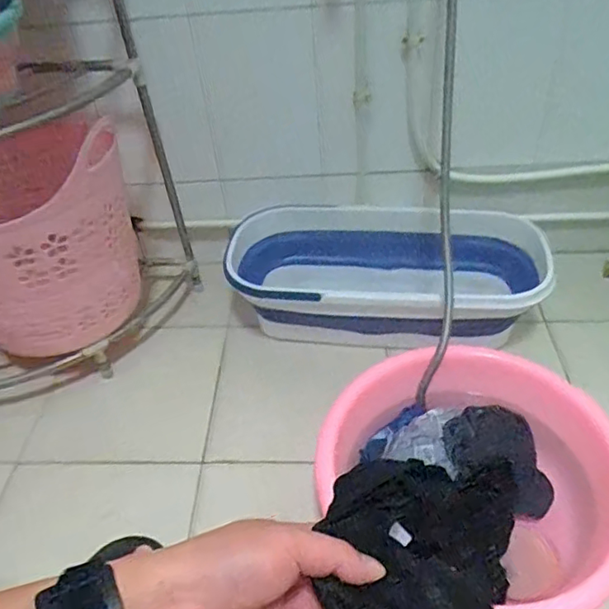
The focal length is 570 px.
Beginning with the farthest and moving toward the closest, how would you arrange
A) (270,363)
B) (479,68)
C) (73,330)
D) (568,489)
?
(270,363) > (73,330) > (479,68) > (568,489)

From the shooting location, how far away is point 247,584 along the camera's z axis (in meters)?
0.28

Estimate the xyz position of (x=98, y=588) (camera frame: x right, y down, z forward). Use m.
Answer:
(-0.098, 0.135, 0.273)

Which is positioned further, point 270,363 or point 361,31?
point 270,363

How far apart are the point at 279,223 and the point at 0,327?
505 millimetres

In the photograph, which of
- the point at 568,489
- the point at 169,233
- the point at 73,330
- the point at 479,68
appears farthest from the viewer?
the point at 169,233

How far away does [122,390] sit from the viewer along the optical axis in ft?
3.35

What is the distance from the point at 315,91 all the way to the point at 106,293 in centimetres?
53.6

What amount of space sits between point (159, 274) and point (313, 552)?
94.5 centimetres

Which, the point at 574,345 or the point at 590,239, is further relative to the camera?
the point at 590,239

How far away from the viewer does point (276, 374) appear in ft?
3.41

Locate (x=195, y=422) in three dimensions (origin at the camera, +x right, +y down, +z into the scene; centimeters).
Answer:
(-18.0, 19.6, 95.0)

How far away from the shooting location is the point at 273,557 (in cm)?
28.9

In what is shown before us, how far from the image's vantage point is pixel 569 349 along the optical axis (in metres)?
1.01

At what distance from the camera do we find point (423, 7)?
833 mm

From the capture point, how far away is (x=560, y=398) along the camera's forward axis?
0.77 meters

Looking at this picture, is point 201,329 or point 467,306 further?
point 201,329

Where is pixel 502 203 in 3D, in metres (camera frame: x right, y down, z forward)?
(0.364, -0.186, 1.055)

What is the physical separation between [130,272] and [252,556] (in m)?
0.77

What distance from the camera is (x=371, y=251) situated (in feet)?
3.57

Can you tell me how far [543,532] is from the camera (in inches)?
28.23

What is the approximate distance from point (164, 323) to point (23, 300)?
0.30m

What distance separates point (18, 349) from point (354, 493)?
80.3 centimetres
